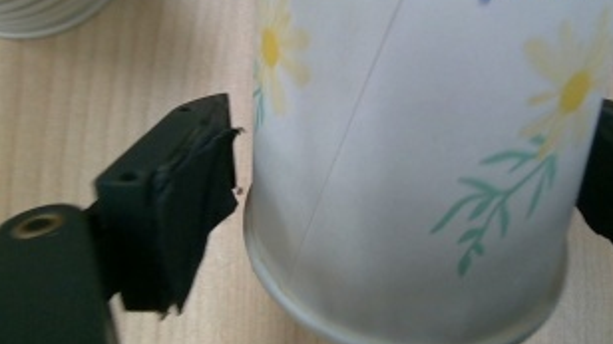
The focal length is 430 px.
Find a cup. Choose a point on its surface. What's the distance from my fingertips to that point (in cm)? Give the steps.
Where the fingertips would meet: at (393, 142), depth ≈ 11.4 cm
Cup: at (432, 102), depth ≈ 5.1 cm
Ahead = object depth - fingertip depth = 5.1 - 11.4 = -6.3 cm
Right of the fingertips ≈ -0.1 cm
Down from the fingertips ≈ -0.9 cm
Straight-line distance = √(ahead² + right² + down²) = √((-6.3)² + (-0.1)² + (-0.9)²) = 6.4 cm
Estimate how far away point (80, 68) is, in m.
0.15
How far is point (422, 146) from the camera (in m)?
0.05
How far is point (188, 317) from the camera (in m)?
0.14
